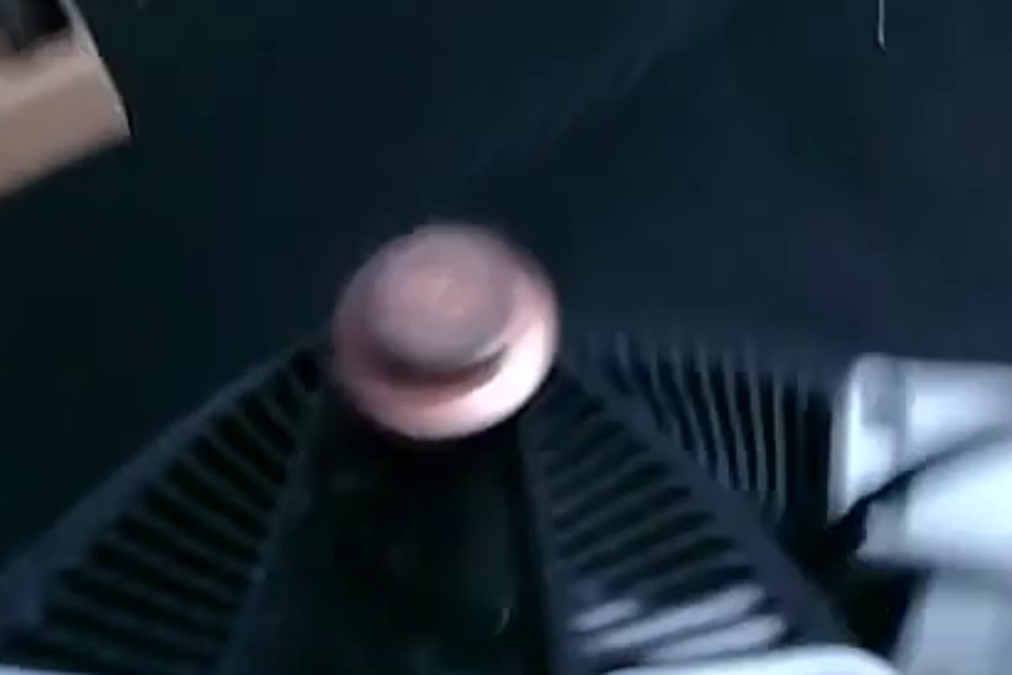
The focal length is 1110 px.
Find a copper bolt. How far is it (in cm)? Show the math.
Location: (446, 323)
Edges: (357, 276), (533, 393)
Size in the image = √((533 − 357)² + (393 − 276)²) = 211 px
Real size ≈ 2.2 cm
Distance = focal length × real size / size in the image = 1110 × 2.2 / 211 = 11.6 cm
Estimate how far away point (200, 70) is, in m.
0.346
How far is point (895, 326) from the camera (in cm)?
31.4
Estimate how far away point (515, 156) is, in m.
0.335
